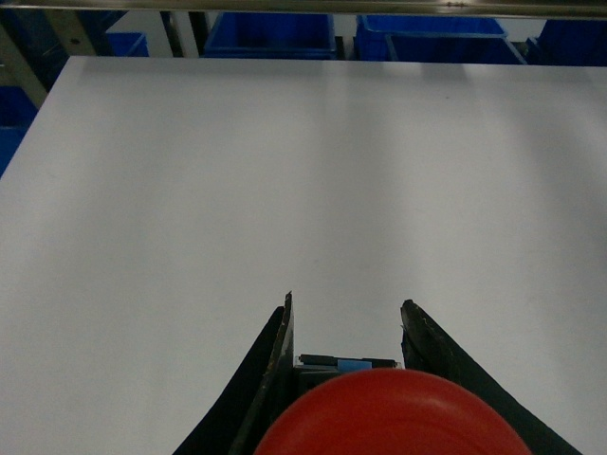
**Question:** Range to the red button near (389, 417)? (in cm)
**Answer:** 5.8 centimeters.

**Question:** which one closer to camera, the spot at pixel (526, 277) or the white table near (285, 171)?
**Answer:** The spot at pixel (526, 277).

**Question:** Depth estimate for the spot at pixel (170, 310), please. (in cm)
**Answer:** 29.8 centimeters.

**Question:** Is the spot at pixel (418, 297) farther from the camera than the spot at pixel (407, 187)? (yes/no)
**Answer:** No.

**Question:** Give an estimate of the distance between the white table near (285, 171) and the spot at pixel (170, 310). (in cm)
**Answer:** 16.8 centimeters.

